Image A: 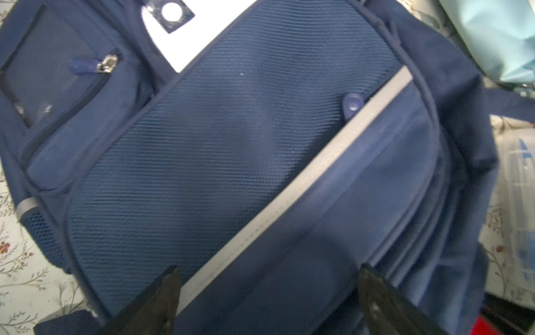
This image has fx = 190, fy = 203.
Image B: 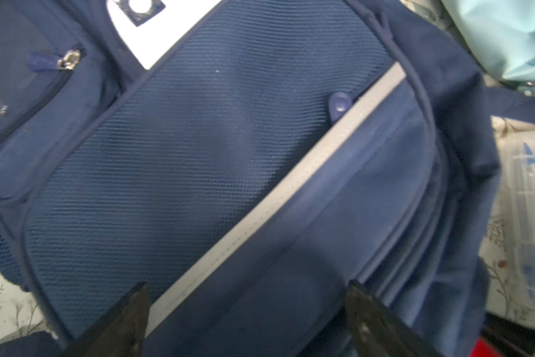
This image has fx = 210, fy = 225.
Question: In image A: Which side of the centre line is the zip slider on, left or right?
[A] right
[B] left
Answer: [B]

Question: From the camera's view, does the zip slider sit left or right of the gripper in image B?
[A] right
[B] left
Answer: [B]

